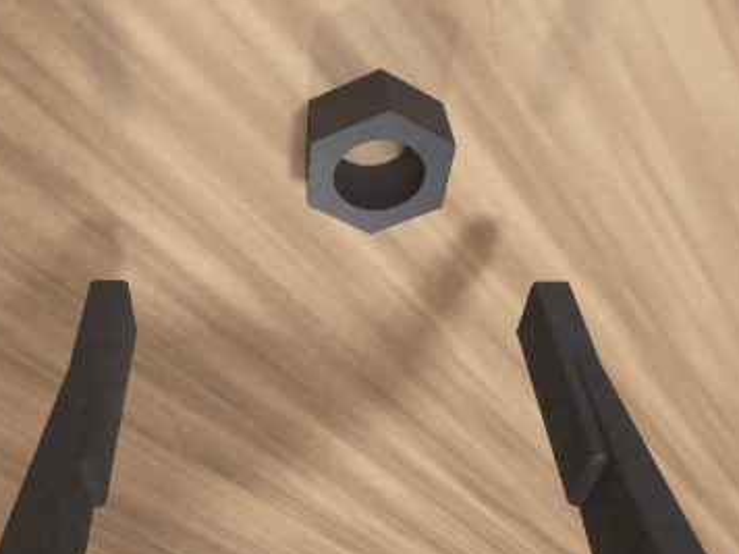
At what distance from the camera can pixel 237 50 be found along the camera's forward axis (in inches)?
5.03

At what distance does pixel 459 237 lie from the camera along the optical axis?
0.169 m

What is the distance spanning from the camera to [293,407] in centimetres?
21.4

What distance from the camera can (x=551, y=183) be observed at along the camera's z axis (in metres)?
0.160

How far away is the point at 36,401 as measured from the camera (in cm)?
20.2

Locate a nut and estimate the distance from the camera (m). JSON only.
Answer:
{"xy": [385, 183], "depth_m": 0.147}

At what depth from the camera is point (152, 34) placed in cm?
12.3

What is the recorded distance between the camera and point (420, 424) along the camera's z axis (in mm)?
225

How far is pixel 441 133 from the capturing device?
0.431 ft
